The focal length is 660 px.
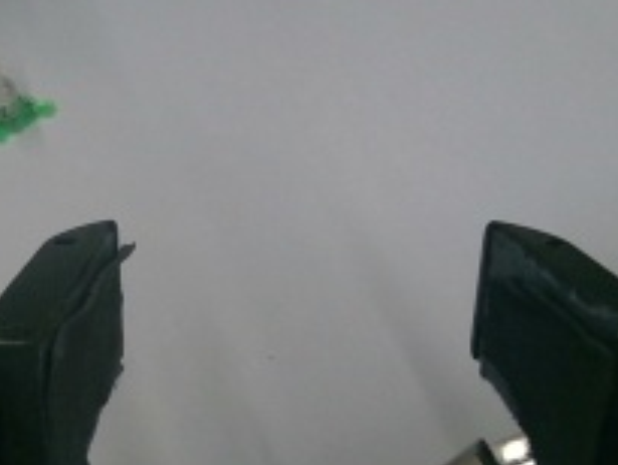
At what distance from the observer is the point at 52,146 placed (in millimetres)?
229

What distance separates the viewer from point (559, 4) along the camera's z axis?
0.341 meters

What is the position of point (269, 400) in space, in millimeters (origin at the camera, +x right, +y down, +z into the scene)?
(-12, 49, 193)

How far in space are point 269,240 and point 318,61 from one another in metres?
0.097

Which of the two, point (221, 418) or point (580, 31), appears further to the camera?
point (580, 31)

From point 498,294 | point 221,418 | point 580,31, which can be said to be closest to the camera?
point 498,294

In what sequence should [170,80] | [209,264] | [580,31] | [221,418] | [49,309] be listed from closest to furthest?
1. [49,309]
2. [221,418]
3. [209,264]
4. [170,80]
5. [580,31]

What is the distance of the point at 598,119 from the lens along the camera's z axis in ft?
0.966

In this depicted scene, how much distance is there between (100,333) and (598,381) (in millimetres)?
58

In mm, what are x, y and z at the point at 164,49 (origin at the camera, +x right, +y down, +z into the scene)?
(-61, -76, 269)

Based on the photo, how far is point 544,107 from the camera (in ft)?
0.960

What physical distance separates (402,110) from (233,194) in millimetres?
86

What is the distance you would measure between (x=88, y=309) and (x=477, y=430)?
155 mm

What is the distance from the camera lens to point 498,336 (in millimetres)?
94

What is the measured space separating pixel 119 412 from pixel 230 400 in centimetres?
3.2

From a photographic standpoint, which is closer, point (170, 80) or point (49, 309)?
point (49, 309)

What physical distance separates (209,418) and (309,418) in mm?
29

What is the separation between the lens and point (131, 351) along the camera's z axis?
0.193 meters

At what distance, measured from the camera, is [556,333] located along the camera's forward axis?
0.080 metres

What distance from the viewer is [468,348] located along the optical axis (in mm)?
217

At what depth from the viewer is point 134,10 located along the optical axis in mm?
279

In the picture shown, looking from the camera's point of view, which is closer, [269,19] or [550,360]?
[550,360]

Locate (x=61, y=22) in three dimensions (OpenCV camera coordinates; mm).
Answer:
(-104, -88, 266)
